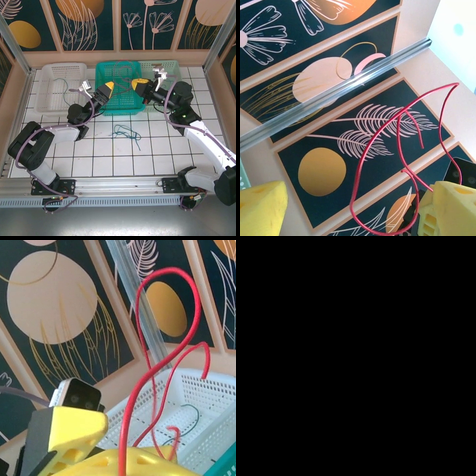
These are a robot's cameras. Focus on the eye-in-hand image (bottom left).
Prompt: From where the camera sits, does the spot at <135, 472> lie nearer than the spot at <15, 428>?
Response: Yes.

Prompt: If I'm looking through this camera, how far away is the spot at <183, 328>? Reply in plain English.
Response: From the viewpoint of this photo, the spot at <183, 328> is 78.5 cm away.

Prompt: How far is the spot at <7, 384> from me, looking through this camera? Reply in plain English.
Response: In this image, the depth of the spot at <7, 384> is roughly 71.2 cm.

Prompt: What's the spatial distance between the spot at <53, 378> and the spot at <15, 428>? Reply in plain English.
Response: Straight-line distance, the spot at <53, 378> to the spot at <15, 428>: 17.0 cm.

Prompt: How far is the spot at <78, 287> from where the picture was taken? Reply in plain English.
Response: The estimated depth of the spot at <78, 287> from the camera is 77.8 cm.

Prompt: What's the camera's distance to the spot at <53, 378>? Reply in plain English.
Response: From the viewpoint of this photo, the spot at <53, 378> is 77.1 cm away.

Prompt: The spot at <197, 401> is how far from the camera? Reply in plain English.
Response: Looking through the camera, the spot at <197, 401> is about 68.8 cm away.

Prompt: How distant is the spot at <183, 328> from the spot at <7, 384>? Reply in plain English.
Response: As the crow flies, the spot at <7, 384> to the spot at <183, 328> is 51.7 cm.

